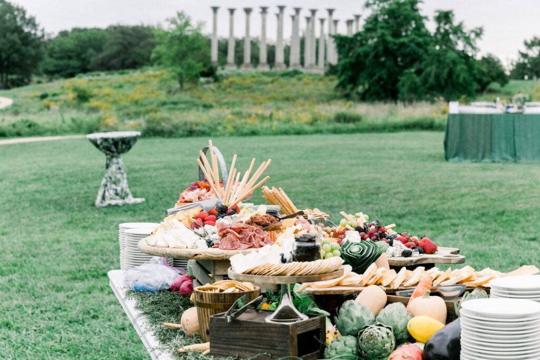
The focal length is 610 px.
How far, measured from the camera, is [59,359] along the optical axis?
4.62m

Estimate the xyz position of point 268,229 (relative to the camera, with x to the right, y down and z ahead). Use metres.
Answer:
(-0.01, 0.28, 3.43)

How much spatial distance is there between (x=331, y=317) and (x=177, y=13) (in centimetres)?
4735

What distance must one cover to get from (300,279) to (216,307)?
50 cm

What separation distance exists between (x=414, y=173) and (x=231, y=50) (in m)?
51.2

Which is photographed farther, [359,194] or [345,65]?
[345,65]

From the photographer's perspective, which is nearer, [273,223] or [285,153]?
[273,223]

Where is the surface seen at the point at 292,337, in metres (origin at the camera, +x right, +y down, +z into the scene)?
(0.09, 0.60, 2.33)

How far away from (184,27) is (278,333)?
4791 cm

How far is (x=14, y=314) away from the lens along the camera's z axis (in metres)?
5.70

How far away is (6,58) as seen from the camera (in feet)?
217

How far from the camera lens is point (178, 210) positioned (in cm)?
416

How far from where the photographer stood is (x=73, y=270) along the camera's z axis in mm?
7250

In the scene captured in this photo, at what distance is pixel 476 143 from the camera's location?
54.7 feet

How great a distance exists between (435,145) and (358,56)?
24.2 meters

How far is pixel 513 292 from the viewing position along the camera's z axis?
237 cm

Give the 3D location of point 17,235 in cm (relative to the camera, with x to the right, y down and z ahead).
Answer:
(-387, 85, 932)

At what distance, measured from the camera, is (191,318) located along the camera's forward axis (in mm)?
2881

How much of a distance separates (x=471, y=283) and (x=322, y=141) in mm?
20721

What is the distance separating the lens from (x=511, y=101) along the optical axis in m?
31.7

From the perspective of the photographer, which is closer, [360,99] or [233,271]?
[233,271]

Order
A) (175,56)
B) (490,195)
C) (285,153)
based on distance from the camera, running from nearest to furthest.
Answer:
(490,195)
(285,153)
(175,56)

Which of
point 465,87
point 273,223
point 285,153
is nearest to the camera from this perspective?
point 273,223
